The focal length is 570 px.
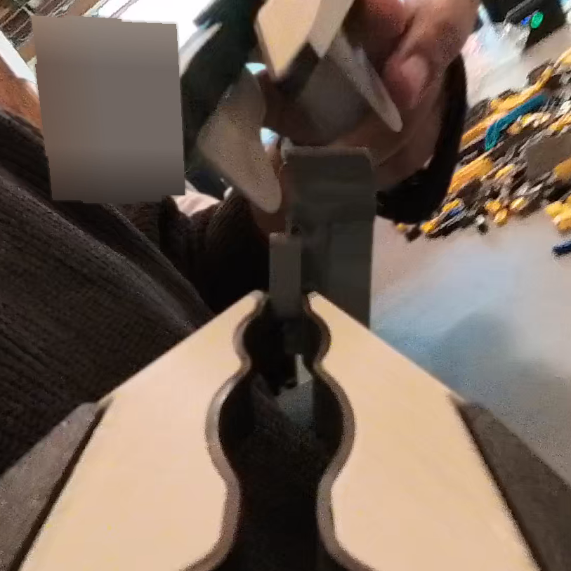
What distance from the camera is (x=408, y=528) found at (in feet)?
0.233

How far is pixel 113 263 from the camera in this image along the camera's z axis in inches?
10.62

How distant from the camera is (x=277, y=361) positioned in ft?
0.501

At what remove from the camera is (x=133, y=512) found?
0.073m

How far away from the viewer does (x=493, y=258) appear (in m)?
0.357

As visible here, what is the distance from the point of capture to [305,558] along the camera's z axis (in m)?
0.186

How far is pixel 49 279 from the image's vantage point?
238mm

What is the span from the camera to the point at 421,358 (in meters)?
0.306
